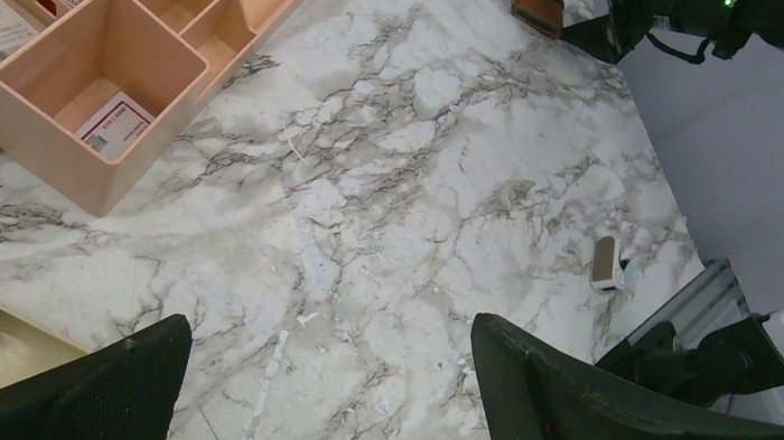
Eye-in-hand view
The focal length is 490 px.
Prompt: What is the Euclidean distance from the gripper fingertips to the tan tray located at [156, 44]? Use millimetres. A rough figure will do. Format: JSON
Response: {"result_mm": 214}

